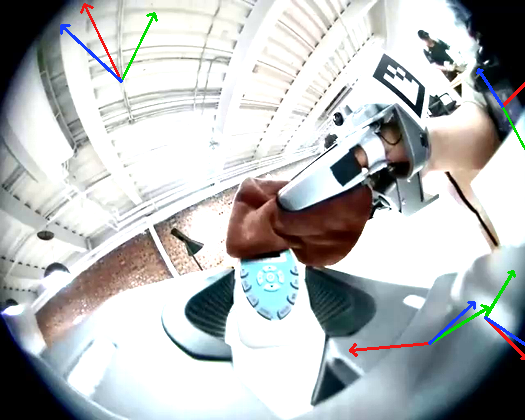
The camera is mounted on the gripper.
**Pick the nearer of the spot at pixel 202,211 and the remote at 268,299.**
The remote at 268,299.

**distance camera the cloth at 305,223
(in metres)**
About 0.09 m.

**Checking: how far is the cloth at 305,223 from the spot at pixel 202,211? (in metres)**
About 3.21 m.

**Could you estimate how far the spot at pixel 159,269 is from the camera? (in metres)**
About 1.99 m.

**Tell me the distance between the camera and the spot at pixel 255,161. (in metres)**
About 3.57 m.

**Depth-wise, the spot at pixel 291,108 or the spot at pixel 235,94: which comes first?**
The spot at pixel 235,94.

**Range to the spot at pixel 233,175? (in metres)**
About 3.52 m.

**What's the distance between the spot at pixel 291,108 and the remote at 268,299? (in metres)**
About 3.64 m.

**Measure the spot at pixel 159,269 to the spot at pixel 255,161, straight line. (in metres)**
About 3.66 m.

